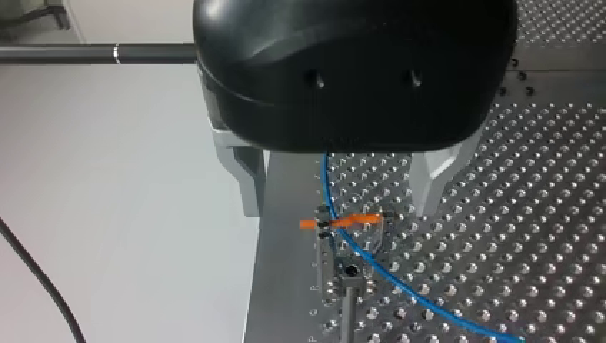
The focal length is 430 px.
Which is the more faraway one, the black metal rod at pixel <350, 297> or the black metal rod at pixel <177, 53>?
The black metal rod at pixel <177, 53> lies farther out.
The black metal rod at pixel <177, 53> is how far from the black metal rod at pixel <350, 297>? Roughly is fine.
I'd say 538 millimeters.
